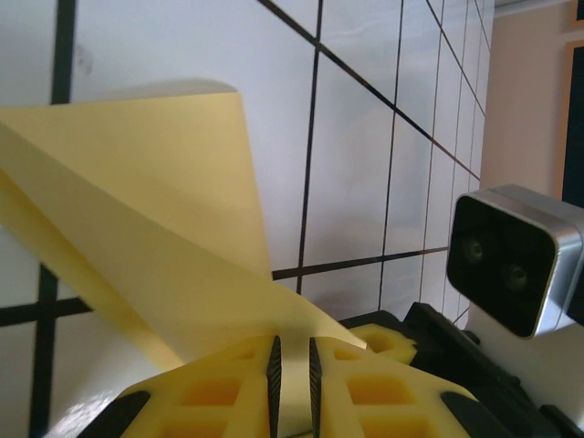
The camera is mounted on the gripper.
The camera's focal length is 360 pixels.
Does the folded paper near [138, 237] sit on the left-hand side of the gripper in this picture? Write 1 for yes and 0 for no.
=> 1
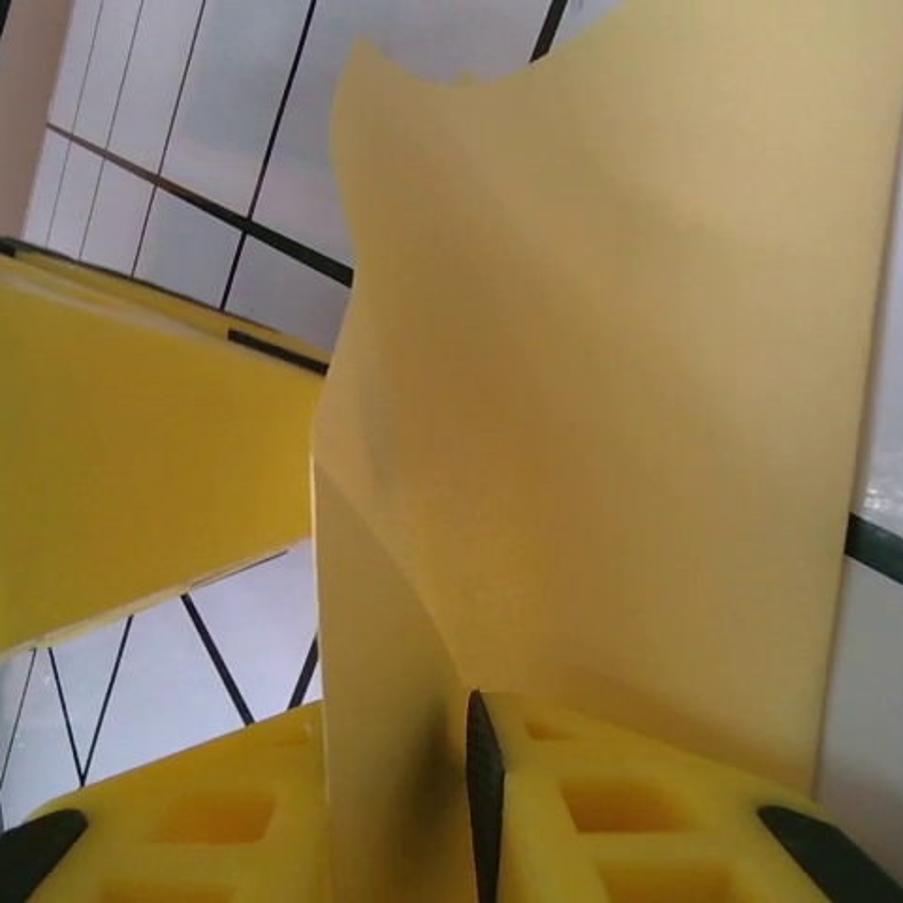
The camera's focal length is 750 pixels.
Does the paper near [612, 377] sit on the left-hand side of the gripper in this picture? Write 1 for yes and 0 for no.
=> 0
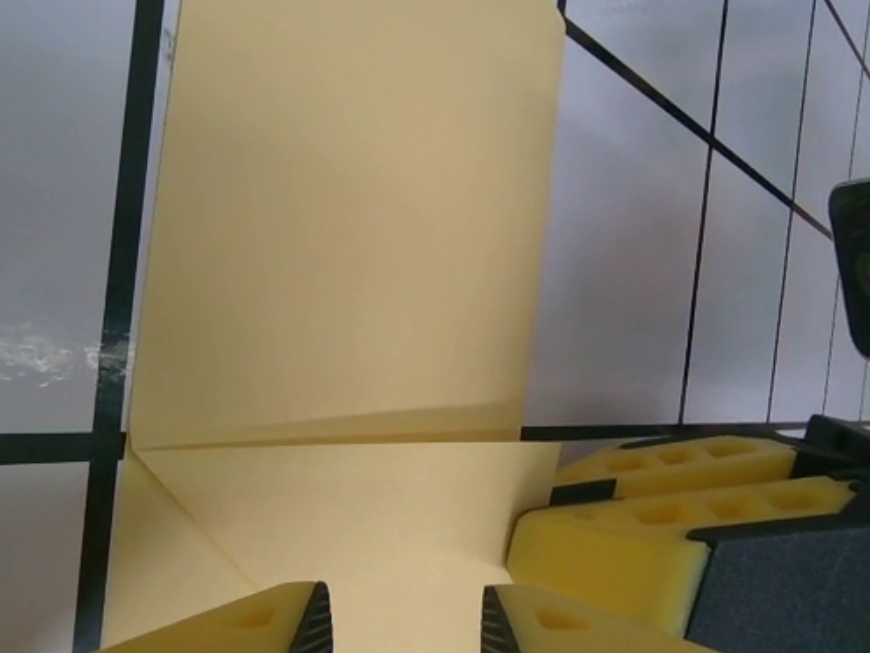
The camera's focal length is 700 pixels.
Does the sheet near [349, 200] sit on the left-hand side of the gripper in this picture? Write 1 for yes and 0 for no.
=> 1
